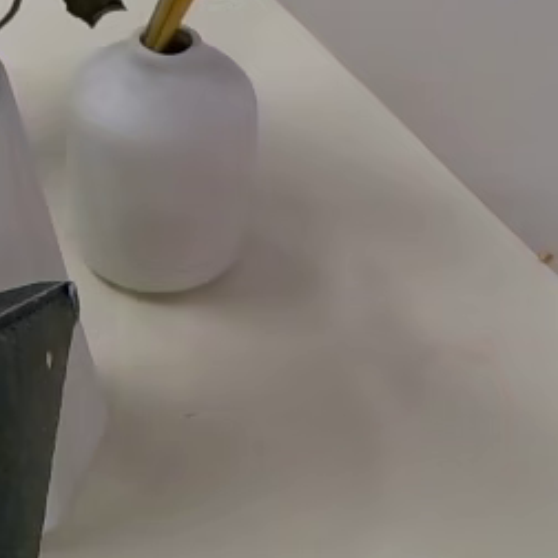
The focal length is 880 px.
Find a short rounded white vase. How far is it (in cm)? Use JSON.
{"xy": [162, 125], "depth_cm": 29.9}
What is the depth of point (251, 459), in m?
0.300
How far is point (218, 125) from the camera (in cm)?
31.2
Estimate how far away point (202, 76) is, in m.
0.308
